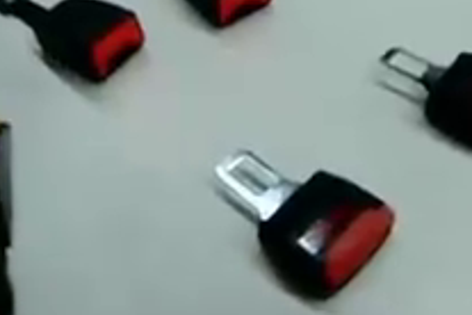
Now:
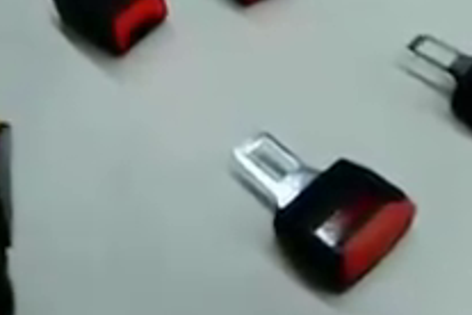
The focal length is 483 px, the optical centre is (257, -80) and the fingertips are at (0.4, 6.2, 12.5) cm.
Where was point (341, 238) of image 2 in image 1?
[323, 247]
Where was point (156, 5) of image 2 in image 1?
[133, 32]
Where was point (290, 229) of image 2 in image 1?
[274, 240]
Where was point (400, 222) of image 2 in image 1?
[380, 230]
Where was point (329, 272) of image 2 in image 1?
[313, 280]
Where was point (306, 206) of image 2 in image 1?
[288, 217]
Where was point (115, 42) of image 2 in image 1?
[94, 69]
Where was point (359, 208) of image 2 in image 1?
[339, 217]
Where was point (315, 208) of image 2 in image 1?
[297, 219]
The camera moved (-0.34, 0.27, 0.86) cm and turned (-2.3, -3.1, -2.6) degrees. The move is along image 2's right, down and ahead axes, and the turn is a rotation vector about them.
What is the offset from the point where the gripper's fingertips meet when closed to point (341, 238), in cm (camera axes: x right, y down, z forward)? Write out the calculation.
Same point in image 1: (323, 247)
Lens distortion: too large to triangulate
Estimated depth ≈ 16.1 cm
Right of the camera ≈ 3.4 cm
Down from the camera ≈ 12.7 cm
From the fingertips = (right, down, depth) − fingertips = (3.4, 12.7, 16.1) − (0.4, 6.2, 12.5) = (3.0, 6.5, 3.6) cm
If I closed now, would that point be between the fingertips? no
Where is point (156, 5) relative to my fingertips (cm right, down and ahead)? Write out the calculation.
Same point in image 1: (133, 32)
Lens distortion: small
Corrected for the turn = (133, 32) rotated by (2.3, 3.1, 2.6) degrees = (157, 5)
Parallax in x = 157 − 156 = 1 px, too small to triangulate
Estimated depth ≈ 30.3 cm
Right of the camera ≈ -6.5 cm
Down from the camera ≈ 5.5 cm
From the fingertips = (right, down, depth) − fingertips = (-6.5, 5.5, 30.3) − (0.4, 6.2, 12.5) = (-6.9, -0.7, 17.8) cm
If I closed now, would that point be between the fingertips? no
